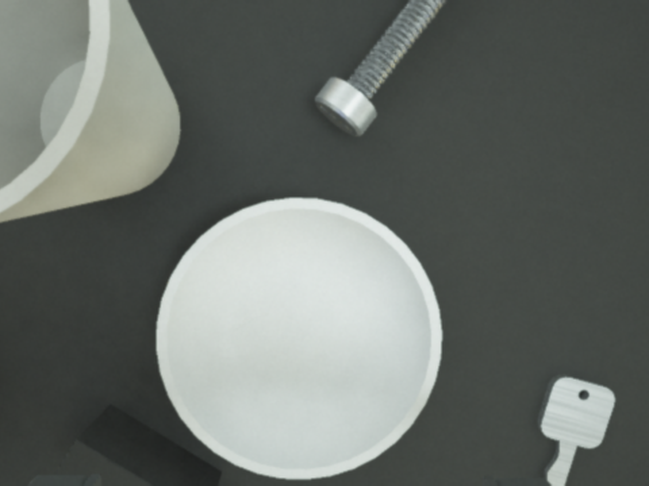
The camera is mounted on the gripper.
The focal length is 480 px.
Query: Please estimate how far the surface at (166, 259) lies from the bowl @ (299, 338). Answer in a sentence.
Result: It comes to 2.1 in.
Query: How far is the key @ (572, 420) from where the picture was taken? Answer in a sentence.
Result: It's 6.8 in away.
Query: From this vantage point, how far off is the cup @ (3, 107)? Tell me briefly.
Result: Roughly 5.4 in.
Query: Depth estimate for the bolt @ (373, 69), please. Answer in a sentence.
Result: It's roughly 5.9 in from the lens.
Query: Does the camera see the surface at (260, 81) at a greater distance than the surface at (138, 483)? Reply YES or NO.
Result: YES
